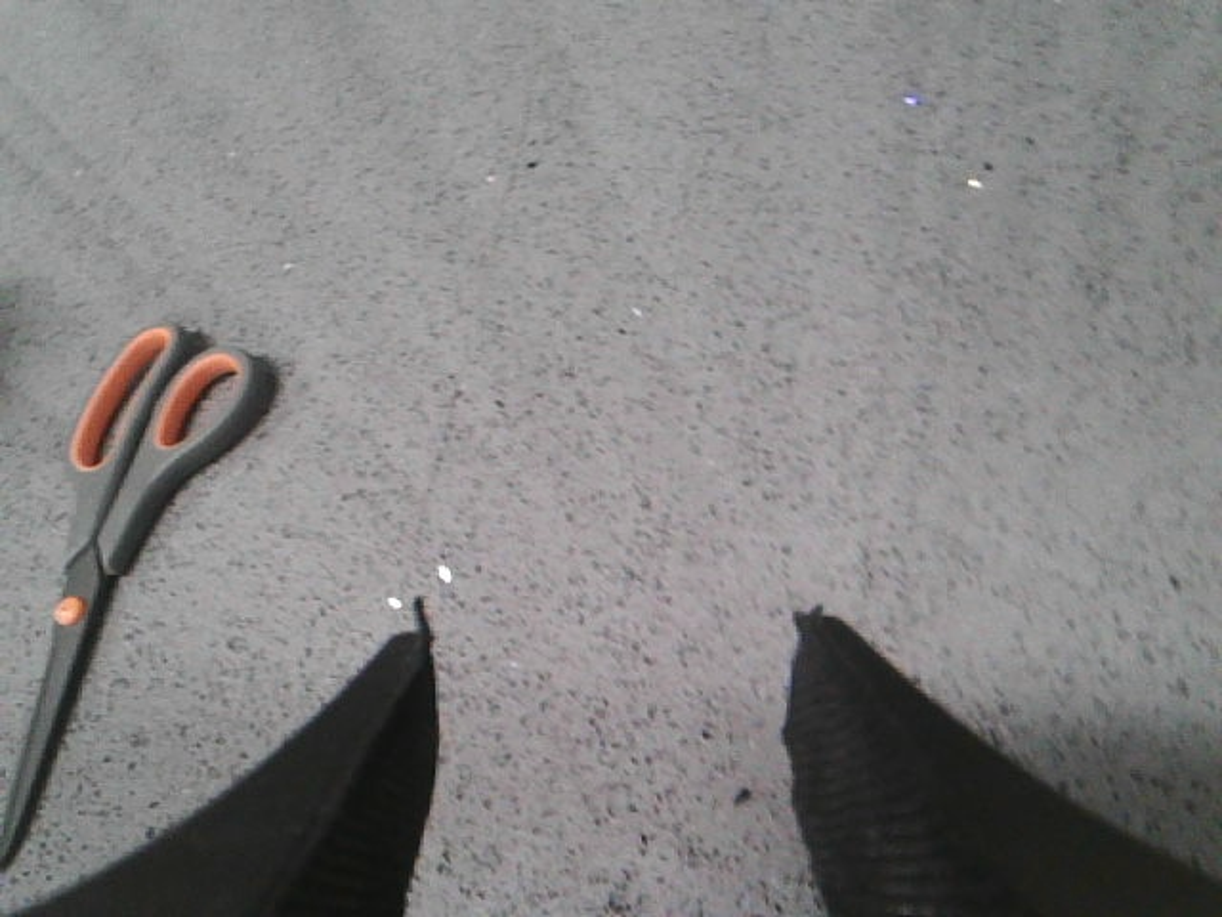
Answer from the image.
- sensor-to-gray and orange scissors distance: 35.7 cm
